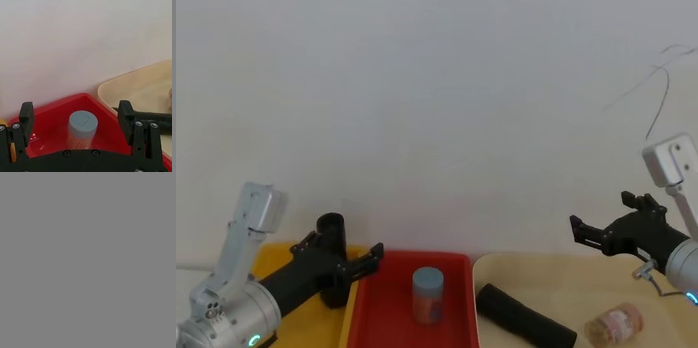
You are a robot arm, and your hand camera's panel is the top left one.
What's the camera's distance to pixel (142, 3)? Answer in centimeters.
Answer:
About 42.1 centimeters
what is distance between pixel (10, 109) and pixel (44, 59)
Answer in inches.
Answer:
About 4.3 inches
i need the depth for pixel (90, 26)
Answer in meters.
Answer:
About 0.366 meters
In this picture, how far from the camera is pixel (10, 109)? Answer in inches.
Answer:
About 13.6 inches
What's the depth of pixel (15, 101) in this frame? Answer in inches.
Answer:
About 13.5 inches
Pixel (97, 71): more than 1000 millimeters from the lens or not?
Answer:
No
